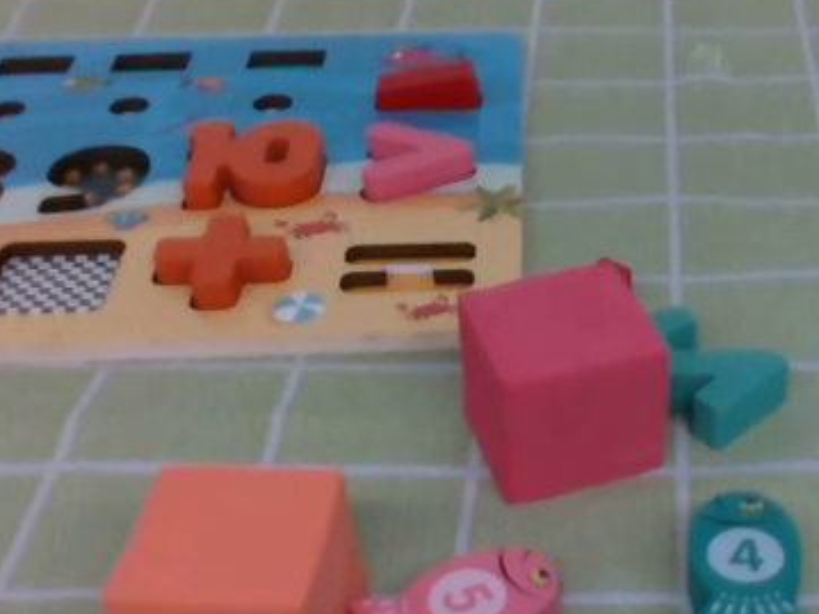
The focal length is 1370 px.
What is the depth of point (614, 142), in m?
0.430
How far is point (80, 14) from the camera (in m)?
0.503
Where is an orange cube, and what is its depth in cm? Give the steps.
Location: (238, 578)
Opposite edges: (106, 591), (350, 602)
Span in pixels = √((350 - 106)² + (602 - 591)²) = 244 px
Actual span ≈ 4.6 cm
Distance = focal length × actual span / span in pixels = 1370 × 4.6 / 244 = 25.8 cm
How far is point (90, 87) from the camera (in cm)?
47.2
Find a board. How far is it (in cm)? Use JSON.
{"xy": [35, 156], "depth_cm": 43.8}
